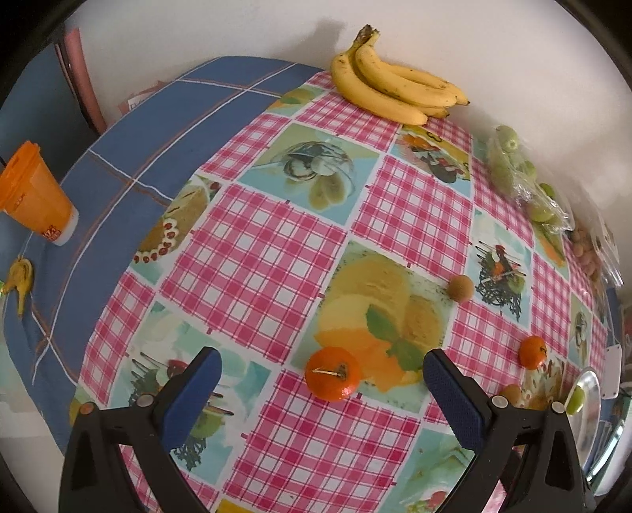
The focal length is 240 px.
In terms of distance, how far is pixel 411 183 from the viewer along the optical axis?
248 millimetres

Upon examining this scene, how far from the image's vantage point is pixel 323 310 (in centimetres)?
19.0

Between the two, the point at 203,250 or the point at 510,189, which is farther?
the point at 510,189

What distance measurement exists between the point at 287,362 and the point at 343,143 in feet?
0.799

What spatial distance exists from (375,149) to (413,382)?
25.4cm

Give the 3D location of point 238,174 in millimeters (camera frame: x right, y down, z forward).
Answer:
(-84, -106, 224)

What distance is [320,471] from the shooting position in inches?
5.67

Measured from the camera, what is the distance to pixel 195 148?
0.234 meters

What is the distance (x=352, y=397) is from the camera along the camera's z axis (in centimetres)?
16.9

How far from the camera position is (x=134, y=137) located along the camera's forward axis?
236mm

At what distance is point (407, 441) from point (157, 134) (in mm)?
459

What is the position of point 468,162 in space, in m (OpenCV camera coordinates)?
(0.225, -0.175, 0.290)

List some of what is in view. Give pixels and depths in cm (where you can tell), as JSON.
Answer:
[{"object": "orange cup", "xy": [34, 195]}, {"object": "small orange", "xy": [333, 373], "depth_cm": 14.0}]

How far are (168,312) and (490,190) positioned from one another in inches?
16.39

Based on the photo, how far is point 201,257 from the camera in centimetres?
19.1

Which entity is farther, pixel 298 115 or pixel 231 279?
pixel 298 115

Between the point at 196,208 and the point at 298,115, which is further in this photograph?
the point at 298,115

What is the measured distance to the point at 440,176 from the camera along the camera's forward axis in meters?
0.260
